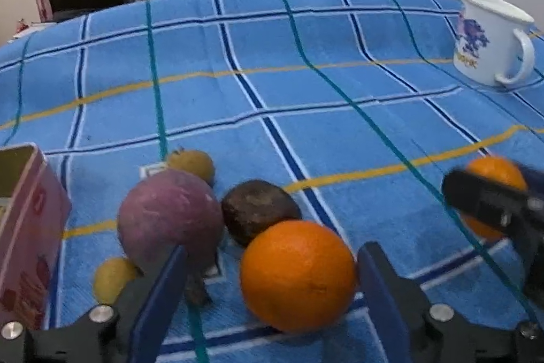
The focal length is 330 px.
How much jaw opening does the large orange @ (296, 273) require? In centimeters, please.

4.4 cm

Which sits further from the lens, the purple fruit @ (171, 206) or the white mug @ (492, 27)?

The white mug

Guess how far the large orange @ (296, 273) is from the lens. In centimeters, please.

10.8 cm

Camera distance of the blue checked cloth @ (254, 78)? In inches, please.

11.7 in

